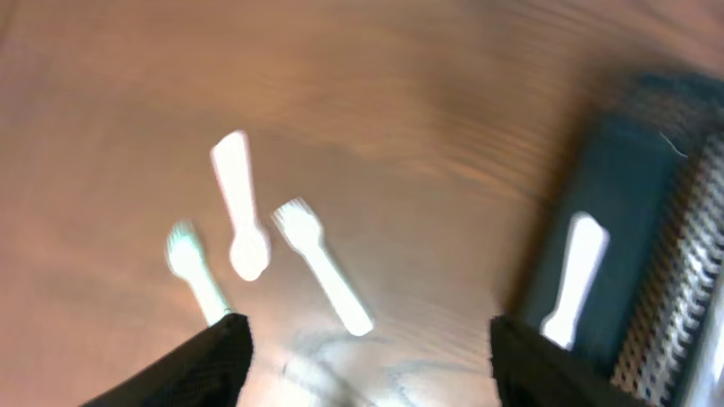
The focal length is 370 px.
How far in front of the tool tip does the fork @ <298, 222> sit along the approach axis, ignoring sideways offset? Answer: Measured along the approach axis, the fingertips are short of the fork @ <298, 222> by 28.6 cm.
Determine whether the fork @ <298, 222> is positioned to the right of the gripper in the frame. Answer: nope
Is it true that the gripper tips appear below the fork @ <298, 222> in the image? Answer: Yep.
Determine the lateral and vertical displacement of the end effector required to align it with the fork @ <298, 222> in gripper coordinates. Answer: The alignment correction needed for the fork @ <298, 222> in the end effector's frame is 7.4 cm left and 12.5 cm down.
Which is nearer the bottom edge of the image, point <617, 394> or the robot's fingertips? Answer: Point <617, 394> is nearer the bottom of the image than the robot's fingertips.
